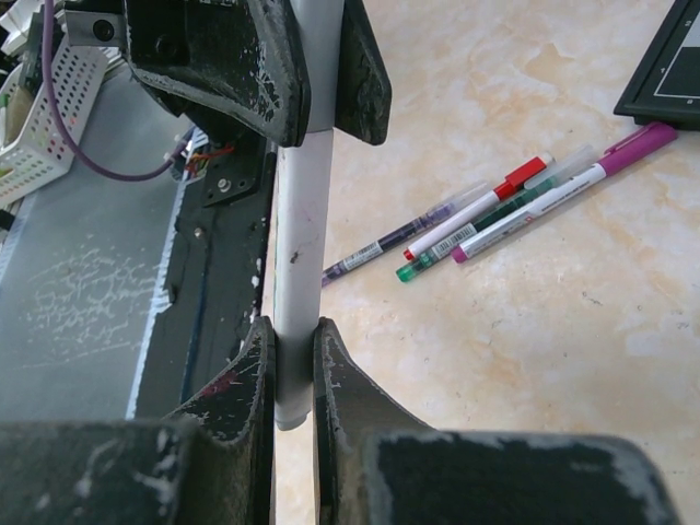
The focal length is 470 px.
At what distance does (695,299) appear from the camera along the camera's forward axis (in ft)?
0.81

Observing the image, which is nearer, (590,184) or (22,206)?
(590,184)

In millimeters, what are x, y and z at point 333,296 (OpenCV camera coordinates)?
(-13, 26, 352)

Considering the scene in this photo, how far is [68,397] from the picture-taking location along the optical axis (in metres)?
0.44

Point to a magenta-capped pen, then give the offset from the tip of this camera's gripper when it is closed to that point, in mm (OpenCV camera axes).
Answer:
[644, 139], offset (185, -92, 137)

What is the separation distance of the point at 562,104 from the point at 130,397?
1.344 feet

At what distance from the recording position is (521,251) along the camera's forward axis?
300mm

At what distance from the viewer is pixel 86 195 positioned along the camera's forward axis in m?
0.62

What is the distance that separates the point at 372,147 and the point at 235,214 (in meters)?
0.14

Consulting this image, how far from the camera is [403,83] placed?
1.390 feet

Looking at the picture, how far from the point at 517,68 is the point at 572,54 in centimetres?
3.7

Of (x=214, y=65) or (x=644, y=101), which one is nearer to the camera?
(x=214, y=65)

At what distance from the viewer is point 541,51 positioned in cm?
36.6

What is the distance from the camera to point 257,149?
467 millimetres

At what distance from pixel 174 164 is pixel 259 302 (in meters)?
0.25

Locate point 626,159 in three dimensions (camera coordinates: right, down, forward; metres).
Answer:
(0.160, -0.060, 0.287)

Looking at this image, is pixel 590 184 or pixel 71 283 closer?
pixel 590 184

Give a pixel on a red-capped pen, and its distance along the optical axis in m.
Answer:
[524,171], 0.310 m

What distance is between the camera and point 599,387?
9.69 inches
